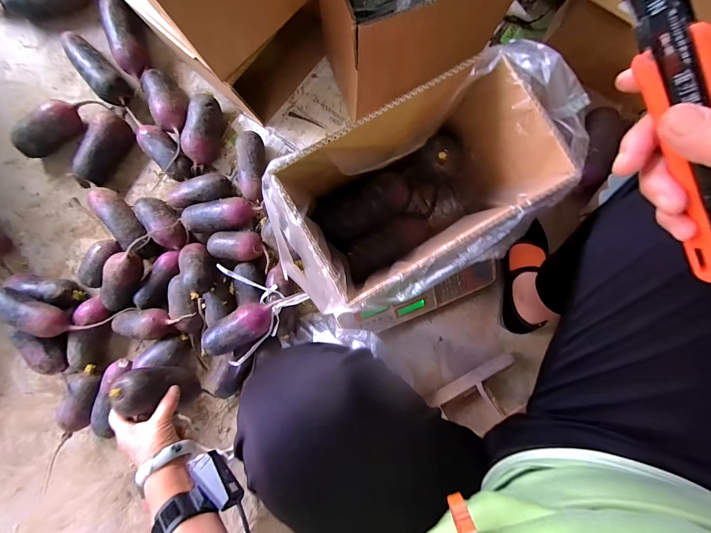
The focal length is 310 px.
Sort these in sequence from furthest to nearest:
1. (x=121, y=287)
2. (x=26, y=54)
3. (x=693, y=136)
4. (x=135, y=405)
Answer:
(x=26, y=54) → (x=121, y=287) → (x=135, y=405) → (x=693, y=136)

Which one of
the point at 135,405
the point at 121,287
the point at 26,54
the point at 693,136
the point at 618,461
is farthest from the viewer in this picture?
the point at 26,54

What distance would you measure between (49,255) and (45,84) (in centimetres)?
34.9

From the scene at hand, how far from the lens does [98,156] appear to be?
584 millimetres

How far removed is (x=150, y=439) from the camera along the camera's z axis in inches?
16.21

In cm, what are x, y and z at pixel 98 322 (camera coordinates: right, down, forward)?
(-48.9, 10.6, 58.0)

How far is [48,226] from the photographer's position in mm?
616

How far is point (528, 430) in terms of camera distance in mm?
347

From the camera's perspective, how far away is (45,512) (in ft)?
2.069

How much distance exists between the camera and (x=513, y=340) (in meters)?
0.617

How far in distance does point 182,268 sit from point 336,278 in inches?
15.44

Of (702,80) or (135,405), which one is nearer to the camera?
(702,80)

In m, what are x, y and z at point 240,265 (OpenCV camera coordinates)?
(-0.220, -0.001, 0.582)

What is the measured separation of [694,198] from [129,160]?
82.5 centimetres

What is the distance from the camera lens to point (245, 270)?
1.907ft

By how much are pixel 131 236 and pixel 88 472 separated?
50.3 cm

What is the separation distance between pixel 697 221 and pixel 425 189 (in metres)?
0.365

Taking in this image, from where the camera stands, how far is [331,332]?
0.575m

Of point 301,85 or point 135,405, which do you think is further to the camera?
point 301,85

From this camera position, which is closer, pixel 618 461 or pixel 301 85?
pixel 618 461

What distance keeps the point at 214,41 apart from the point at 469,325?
669mm

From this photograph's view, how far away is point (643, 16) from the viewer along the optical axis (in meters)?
0.147

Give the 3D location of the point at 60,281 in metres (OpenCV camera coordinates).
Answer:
(-0.561, 0.029, 0.580)
